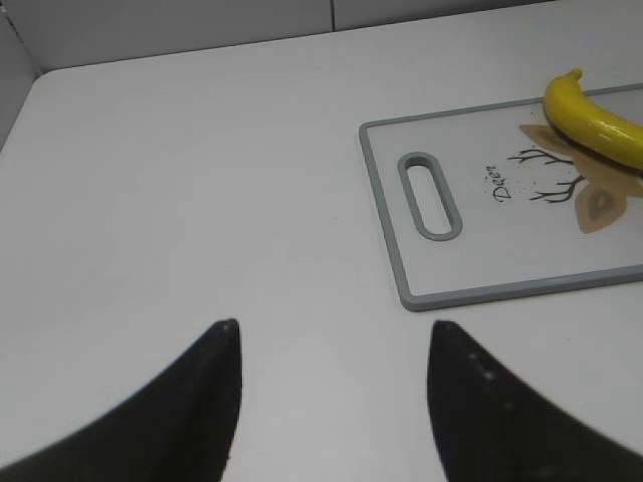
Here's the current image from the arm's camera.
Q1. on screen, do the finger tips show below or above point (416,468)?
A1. Above

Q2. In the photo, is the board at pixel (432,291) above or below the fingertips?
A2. Above

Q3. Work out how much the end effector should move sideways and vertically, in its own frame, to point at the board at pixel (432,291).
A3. 79 mm to the right, 108 mm down

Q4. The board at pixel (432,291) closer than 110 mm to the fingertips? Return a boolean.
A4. False

